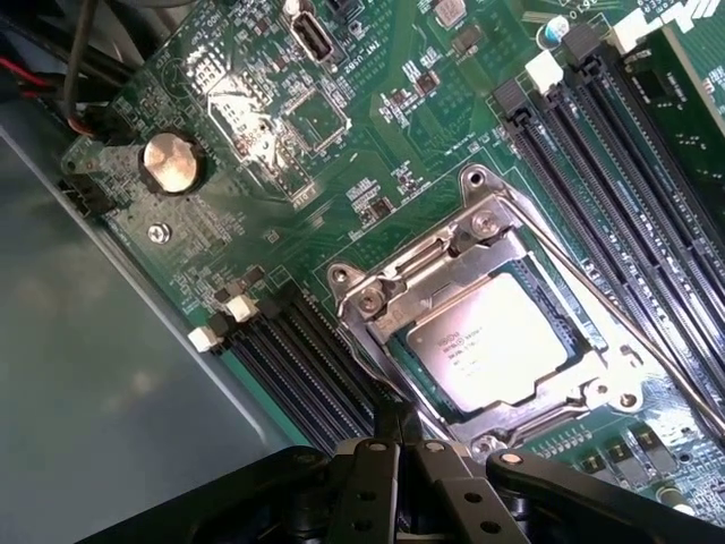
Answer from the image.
- If the cpu were set centered on the round coin battery at (x=171, y=162), would some of the round coin battery at (x=171, y=162) still show around it when seen from above?
= no
- With scissors working down from the picture's top, which of the motherboard socket or the round coin battery at (x=171, y=162) do they reach first?
= the round coin battery
- If this photo were mirrored left-to-right, would the cpu appear on the right or left of the round coin battery at (x=171, y=162)?
= left
- Suppose a gap were cut just big enough for the round coin battery at (x=171, y=162) to drop through. Could the cpu be dropped through it?
= no
- Which way, right or left, would the round coin battery at (x=171, y=162) travel in the picture if someone kicked it straight away from the cpu?
= left
